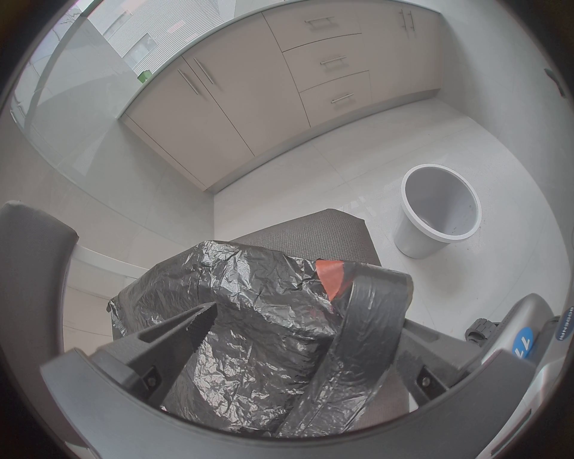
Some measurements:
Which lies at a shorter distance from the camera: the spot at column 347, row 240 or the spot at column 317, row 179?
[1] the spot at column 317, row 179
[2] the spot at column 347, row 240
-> 2
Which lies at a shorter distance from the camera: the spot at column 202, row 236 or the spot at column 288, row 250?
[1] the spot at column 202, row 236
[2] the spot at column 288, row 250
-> 2
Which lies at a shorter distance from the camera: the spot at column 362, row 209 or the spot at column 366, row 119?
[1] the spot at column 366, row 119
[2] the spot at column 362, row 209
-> 2
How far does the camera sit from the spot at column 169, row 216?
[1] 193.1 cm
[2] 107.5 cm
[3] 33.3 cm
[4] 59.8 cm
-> 4
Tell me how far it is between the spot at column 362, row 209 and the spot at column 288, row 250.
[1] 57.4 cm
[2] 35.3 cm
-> 1
